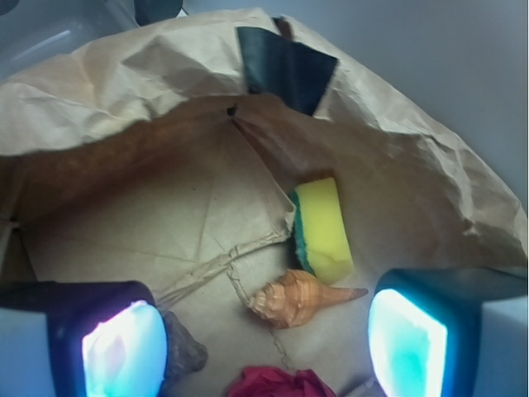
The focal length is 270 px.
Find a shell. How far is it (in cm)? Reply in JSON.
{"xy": [302, 298], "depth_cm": 14.0}
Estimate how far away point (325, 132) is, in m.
0.160
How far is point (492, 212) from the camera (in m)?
0.114
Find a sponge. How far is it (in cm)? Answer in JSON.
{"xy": [324, 227], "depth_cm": 15.7}
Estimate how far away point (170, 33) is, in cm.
8.2
